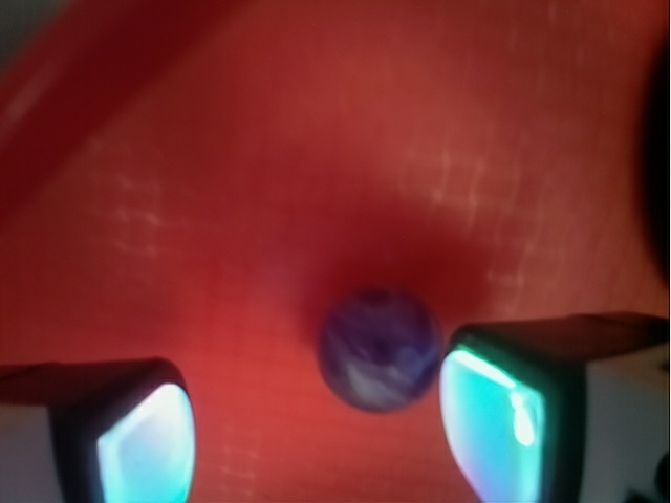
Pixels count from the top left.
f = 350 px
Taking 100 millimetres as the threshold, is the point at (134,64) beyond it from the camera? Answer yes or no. no
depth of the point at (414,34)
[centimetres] 7
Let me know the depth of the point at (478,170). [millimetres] 75
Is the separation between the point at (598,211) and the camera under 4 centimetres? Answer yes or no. no
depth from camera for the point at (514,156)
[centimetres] 7
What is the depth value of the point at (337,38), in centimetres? 7
